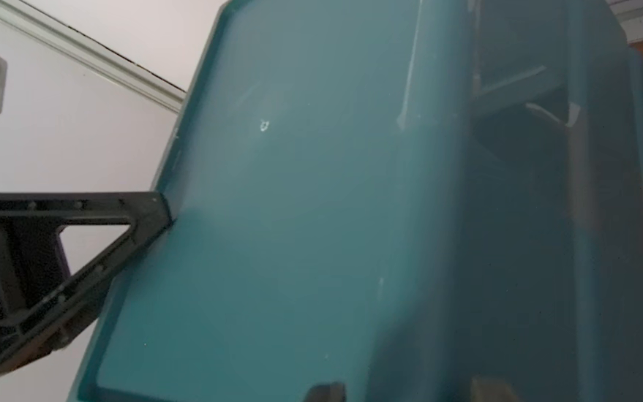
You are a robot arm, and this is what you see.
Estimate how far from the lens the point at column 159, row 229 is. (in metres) That's 0.227 metres.
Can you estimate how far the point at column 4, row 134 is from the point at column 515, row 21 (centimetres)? Best guess: 72.6 centimetres.
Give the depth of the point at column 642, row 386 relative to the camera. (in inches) 6.4 inches or so.
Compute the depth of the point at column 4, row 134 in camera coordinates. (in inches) It's about 27.3 inches away.
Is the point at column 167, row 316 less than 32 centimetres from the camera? yes
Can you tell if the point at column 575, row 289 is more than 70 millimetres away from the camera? yes
